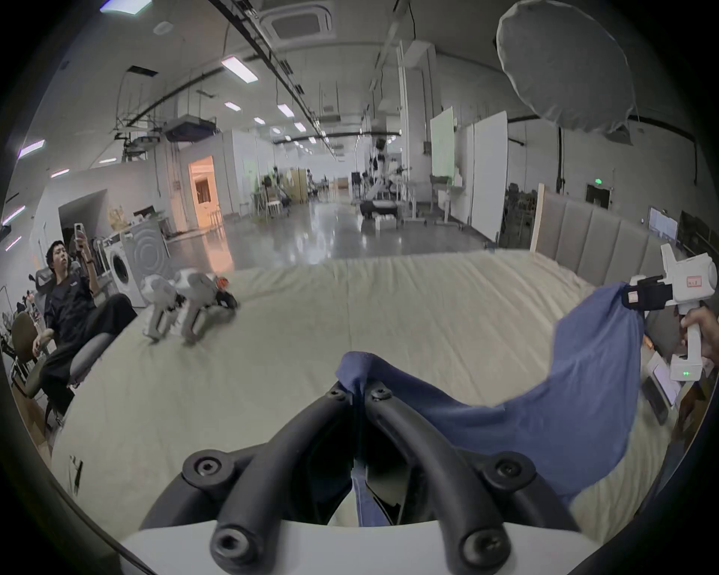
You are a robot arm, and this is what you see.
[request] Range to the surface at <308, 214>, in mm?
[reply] 4887 millimeters
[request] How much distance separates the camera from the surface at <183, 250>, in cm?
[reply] 353.8 centimeters
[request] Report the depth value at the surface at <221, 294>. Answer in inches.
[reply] 22.8 inches
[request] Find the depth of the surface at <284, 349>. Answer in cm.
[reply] 45.2 centimeters
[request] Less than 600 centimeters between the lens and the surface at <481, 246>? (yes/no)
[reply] yes
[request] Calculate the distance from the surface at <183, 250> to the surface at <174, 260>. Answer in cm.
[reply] 60.0 centimeters
